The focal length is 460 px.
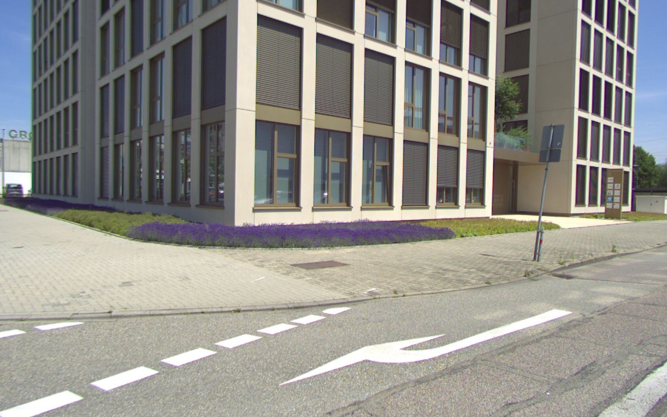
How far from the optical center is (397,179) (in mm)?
20912

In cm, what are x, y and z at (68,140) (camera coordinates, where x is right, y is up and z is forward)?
(-1959, 482, 3258)

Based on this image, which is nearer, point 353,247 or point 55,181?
point 353,247

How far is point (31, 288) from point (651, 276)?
12106mm

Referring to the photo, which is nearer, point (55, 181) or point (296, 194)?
point (296, 194)

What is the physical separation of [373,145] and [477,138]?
27.2 ft

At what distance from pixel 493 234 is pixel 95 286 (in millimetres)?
15024

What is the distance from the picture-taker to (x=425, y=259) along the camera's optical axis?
38.5 feet

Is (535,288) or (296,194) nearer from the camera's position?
(535,288)

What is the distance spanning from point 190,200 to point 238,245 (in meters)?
6.78

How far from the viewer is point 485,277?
9.93 metres

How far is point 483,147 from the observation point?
85.7 feet

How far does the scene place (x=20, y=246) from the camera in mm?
11061

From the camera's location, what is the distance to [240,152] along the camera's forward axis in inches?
601

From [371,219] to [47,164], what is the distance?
33.0 m

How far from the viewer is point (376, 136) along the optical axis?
2020cm

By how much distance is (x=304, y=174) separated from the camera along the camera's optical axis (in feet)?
56.4

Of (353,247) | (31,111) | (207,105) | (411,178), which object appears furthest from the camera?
(31,111)

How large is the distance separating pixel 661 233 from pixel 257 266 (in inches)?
807

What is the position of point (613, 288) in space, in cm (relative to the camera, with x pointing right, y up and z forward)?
(515, -143, 873)

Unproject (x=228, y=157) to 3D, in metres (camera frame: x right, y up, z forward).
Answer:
(-3.61, 1.68, 15.49)

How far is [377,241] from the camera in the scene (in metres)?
13.9

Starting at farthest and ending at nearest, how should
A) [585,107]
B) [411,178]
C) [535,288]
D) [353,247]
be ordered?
[585,107] > [411,178] > [353,247] > [535,288]
